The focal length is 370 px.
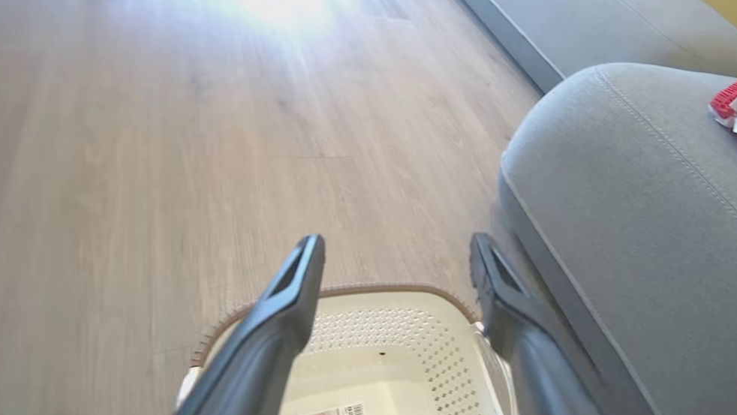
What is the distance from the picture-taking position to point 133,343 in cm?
48.2

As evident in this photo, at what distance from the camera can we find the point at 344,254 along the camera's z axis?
61.4cm

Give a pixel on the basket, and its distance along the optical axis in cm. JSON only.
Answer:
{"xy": [411, 329], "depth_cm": 48.6}

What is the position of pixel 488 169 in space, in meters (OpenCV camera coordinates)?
(0.275, -0.089, 0.817)

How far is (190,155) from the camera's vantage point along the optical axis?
671 millimetres

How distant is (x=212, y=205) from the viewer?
61.9 cm

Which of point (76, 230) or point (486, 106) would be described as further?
point (486, 106)

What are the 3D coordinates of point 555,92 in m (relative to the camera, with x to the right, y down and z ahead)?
(0.291, -0.181, 0.542)

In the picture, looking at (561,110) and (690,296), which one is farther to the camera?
(561,110)

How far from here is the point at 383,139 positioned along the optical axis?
0.801 m

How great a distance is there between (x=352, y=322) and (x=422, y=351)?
11.5 centimetres

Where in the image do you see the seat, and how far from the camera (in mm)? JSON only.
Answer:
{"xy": [644, 202], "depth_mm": 419}

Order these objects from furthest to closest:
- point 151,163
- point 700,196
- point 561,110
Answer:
point 151,163 > point 561,110 > point 700,196

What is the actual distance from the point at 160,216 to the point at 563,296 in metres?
0.643

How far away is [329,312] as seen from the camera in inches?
17.03

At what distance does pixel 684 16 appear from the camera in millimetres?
776

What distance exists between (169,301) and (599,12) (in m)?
1.072

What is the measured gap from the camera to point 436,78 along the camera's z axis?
3.269ft

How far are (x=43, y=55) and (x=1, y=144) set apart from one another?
23.9 centimetres
